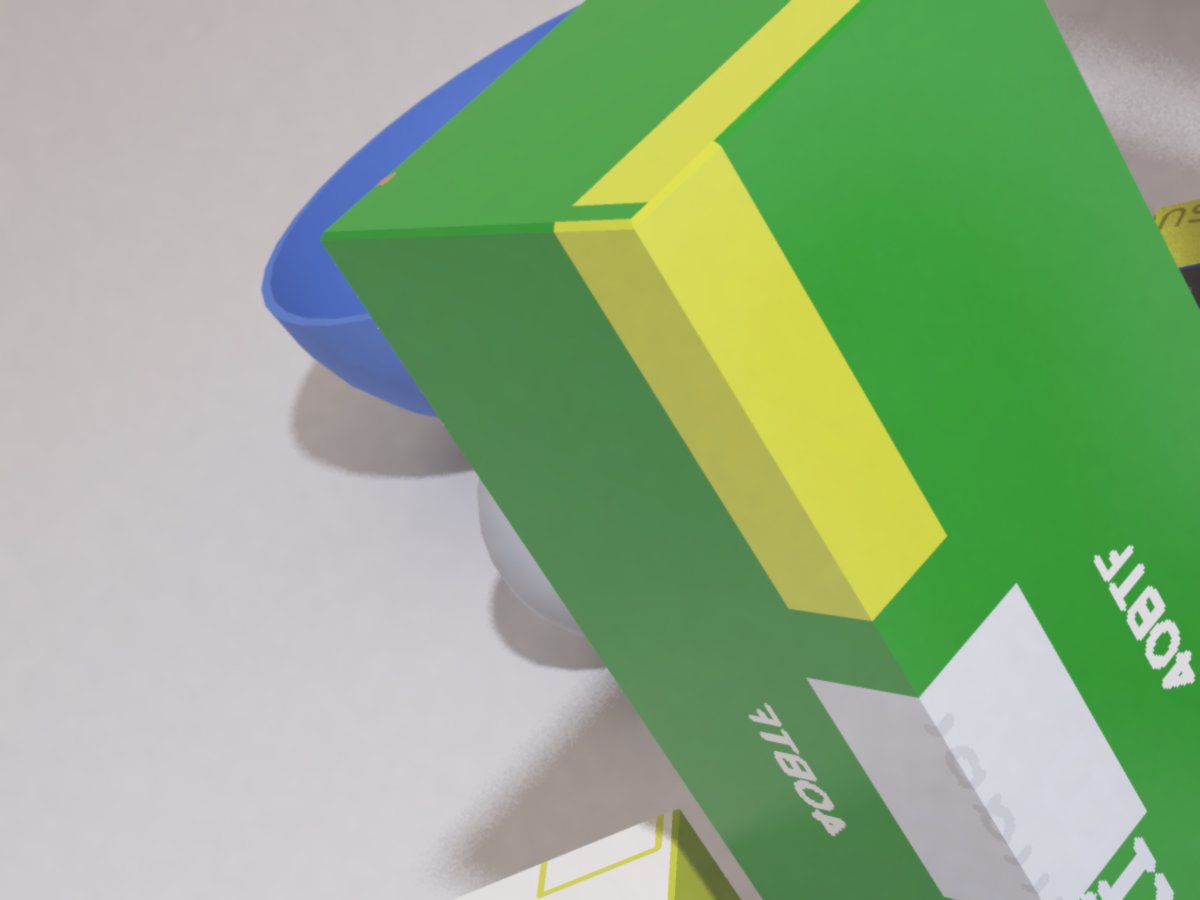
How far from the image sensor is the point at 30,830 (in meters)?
0.699

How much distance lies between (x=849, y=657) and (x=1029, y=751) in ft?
0.089

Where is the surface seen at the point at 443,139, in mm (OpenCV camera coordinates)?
(-21, -41, 335)

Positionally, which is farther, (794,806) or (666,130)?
(794,806)

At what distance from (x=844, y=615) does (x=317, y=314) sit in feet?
1.532

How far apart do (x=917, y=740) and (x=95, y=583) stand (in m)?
0.546

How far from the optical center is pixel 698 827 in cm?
53.4

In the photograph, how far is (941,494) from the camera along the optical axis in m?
0.306

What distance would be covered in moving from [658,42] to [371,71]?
2.757 ft

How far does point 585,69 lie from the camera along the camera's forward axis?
0.328 meters

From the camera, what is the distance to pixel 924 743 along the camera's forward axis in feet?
1.024

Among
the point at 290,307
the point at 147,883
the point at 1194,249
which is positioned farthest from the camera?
the point at 290,307

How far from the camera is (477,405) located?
0.332 m

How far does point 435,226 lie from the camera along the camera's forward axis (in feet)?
1.012

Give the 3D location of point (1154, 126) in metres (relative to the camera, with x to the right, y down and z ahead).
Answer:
(0.150, -0.088, 0.690)

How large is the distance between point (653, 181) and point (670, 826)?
149 mm

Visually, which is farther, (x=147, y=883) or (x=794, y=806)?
(x=147, y=883)

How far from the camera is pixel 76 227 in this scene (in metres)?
1.193

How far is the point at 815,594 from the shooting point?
0.305 m

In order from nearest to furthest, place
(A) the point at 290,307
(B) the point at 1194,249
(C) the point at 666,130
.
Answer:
(C) the point at 666,130 → (B) the point at 1194,249 → (A) the point at 290,307

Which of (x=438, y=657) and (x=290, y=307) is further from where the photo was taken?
(x=290, y=307)

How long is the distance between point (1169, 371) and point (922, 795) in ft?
0.208

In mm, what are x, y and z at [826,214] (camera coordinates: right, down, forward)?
(26, -27, 293)
